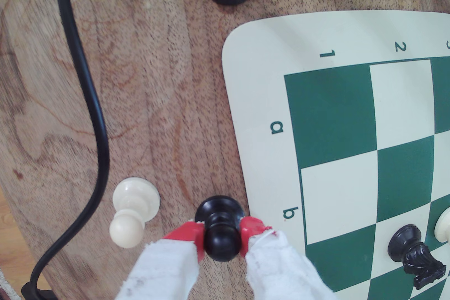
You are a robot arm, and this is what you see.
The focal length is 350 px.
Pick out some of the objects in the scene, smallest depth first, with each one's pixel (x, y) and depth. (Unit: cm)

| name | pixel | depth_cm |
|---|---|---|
| black cable | [80, 65] | 8.6 |
| white chess pawn | [136, 201] | 12.4 |

